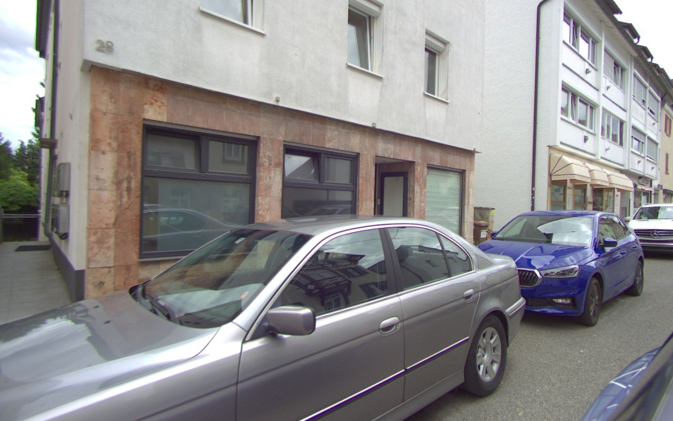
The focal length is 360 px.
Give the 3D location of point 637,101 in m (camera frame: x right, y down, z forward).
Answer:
(16.51, -5.72, 19.91)

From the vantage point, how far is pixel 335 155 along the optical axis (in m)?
6.76

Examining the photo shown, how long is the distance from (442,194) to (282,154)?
484cm

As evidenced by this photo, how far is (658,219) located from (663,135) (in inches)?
841

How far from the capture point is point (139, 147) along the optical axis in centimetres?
455

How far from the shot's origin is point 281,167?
5.92m

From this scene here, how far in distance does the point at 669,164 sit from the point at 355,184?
32.9 metres

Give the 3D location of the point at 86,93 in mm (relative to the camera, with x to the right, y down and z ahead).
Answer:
(-3077, -1390, 4407)

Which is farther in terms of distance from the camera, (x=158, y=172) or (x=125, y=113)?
(x=158, y=172)

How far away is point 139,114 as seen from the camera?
453cm

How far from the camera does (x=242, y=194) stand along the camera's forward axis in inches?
224

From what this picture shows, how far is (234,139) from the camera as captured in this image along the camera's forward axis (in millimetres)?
5464

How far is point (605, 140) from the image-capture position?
55.0 feet

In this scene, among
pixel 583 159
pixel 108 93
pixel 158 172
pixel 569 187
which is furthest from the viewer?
pixel 583 159

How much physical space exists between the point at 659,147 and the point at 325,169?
2773cm

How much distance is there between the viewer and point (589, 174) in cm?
1328

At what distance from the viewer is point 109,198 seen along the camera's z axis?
4.38 m

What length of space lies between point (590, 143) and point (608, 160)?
262cm

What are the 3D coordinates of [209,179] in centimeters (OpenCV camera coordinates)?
(-185, -44, 525)

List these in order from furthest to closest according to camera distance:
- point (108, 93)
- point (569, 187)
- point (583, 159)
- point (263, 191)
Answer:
point (583, 159), point (569, 187), point (263, 191), point (108, 93)

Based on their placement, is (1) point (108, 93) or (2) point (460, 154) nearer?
(1) point (108, 93)

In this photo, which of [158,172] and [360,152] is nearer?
[158,172]

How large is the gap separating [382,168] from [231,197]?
4321 millimetres
